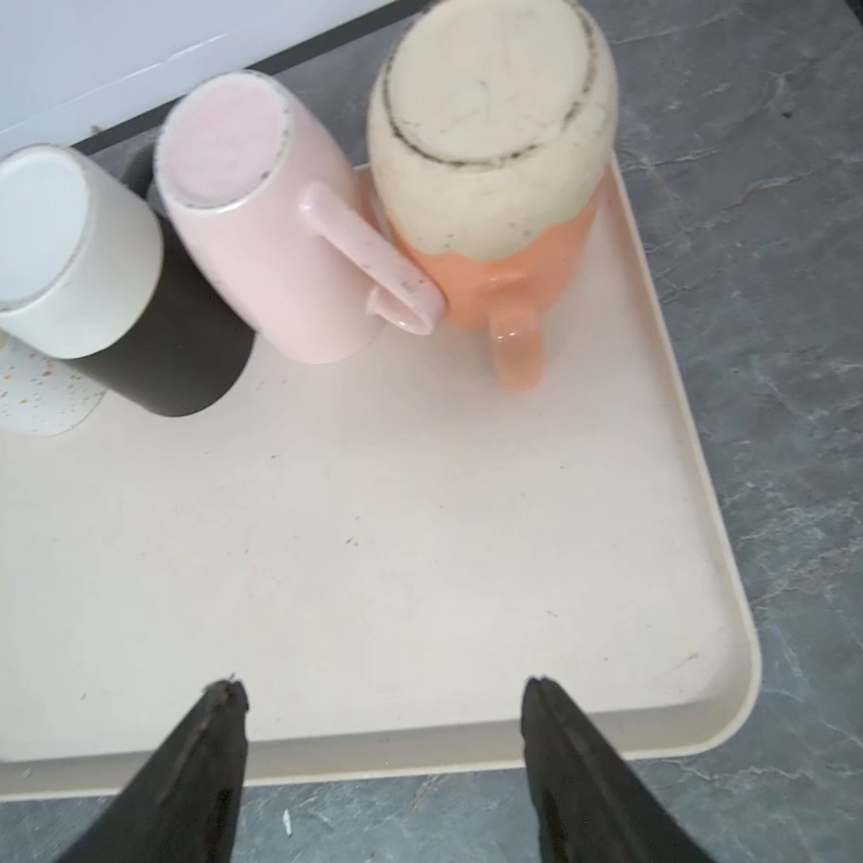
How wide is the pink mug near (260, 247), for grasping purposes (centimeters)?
6.6 cm
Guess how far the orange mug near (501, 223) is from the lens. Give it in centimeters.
16.0 cm
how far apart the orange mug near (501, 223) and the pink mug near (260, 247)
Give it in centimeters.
8.4 cm
